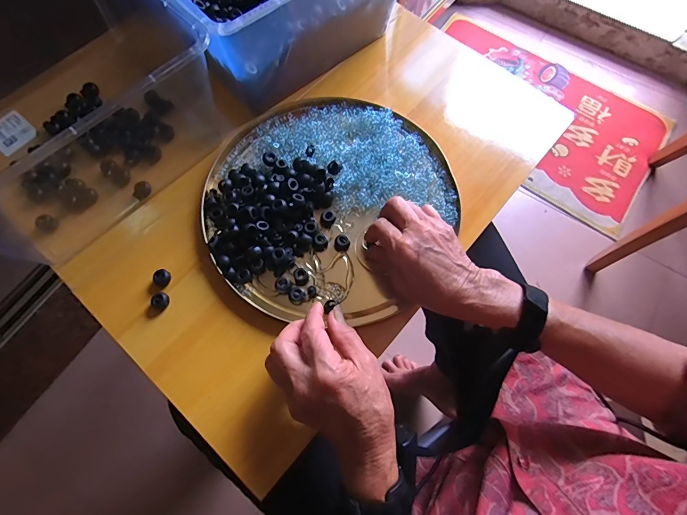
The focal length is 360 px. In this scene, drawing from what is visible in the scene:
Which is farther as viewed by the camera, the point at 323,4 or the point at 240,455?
the point at 323,4

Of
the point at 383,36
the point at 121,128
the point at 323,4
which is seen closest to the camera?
the point at 323,4

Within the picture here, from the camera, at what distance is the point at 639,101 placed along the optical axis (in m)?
1.163

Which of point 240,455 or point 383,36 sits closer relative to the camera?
point 240,455

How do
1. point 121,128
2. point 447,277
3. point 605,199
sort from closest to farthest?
1. point 447,277
2. point 121,128
3. point 605,199

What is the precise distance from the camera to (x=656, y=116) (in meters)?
1.143

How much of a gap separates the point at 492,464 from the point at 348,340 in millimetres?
189

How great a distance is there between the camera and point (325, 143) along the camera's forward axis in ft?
1.458

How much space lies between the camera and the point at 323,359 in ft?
0.937

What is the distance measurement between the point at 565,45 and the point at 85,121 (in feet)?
4.723

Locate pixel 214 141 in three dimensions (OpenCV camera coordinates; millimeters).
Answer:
(-167, -150, 458)

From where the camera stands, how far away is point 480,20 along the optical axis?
4.229ft

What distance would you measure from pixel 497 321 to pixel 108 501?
46.65 inches

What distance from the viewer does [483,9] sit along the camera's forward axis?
128.4 cm

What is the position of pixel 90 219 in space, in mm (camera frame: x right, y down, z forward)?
(-297, -45, 418)

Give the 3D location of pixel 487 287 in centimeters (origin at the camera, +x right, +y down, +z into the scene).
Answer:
(13.3, 2.8, 32.8)

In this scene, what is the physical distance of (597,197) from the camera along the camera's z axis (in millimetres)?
1032

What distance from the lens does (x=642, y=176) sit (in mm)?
1060

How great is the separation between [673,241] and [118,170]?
4.230 feet

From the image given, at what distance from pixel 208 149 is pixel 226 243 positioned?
0.476 ft

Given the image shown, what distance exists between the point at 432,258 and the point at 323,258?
13.1 cm

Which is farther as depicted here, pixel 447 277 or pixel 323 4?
pixel 323 4

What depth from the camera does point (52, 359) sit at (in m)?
0.938
